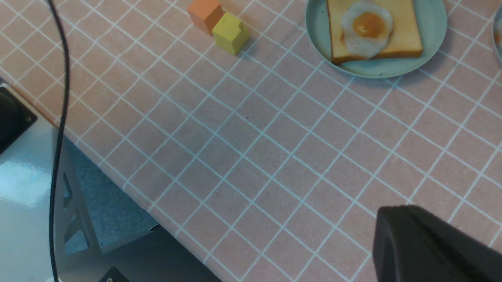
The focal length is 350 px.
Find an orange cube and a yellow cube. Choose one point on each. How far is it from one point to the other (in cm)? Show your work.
Orange cube: at (206, 13), depth ~ 49.8 cm
Yellow cube: at (230, 32), depth ~ 48.6 cm
Offset across the image ~ 4.7 cm
Depth offset = 49.8 - 48.6 = 1.2 cm
Total distance = sqrt(offset across the image**2 + depth offset**2) = sqrt(4.7**2 + 1.2**2) = 4.9 cm
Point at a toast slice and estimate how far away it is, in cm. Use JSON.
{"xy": [405, 47], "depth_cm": 46.5}
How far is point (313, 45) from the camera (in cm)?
48.6
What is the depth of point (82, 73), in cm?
53.1
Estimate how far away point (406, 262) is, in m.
0.083
